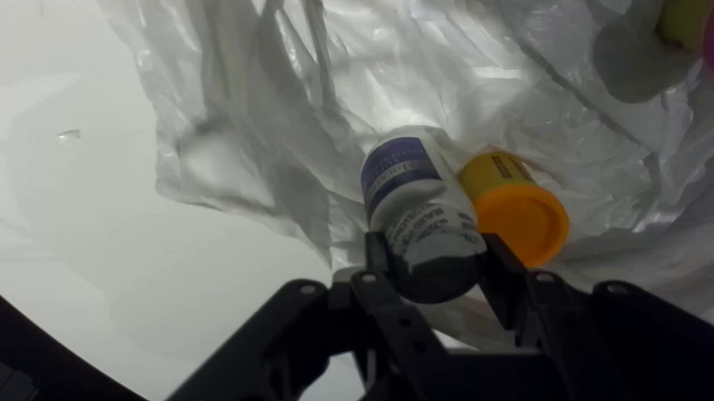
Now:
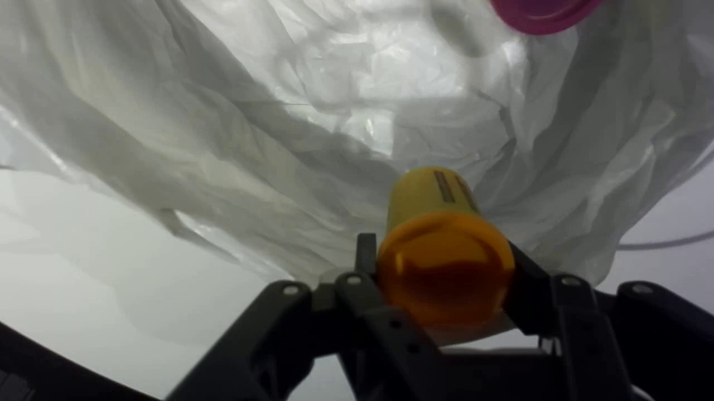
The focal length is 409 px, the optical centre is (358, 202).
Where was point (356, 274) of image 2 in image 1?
on the gripper
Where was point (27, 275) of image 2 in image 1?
[91, 293]
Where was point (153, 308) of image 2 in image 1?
[216, 336]
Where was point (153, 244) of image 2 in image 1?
[231, 271]
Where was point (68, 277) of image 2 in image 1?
[135, 298]
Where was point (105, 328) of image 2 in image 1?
[161, 352]
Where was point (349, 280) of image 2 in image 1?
on the gripper
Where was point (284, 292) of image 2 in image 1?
on the gripper
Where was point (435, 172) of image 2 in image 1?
moved
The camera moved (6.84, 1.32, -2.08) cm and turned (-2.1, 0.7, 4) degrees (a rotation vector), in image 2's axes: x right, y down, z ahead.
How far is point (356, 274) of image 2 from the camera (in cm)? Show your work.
Same point in image 1: it moves with the camera, so can't triangulate
Depth by eye ≈ 12.6 cm
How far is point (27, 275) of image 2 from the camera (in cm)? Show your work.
Same point in image 1: (91, 293)
Lens distortion: small
Corrected for the turn = (91, 293) rotated by (2.1, -0.7, -4) degrees = (93, 297)
Shift in x = 93 - 27 = 66 px
Pixels from centre = 93 - 358 = -265 px
Depth = (focal length * move right - pixels from centre * move ahead) / shift = (409 * 6.84 - (-265) * (-2.08)) / 66 = (2797.56 - 551.2) / 66 = 2246.36 / 66 = 34.0 cm
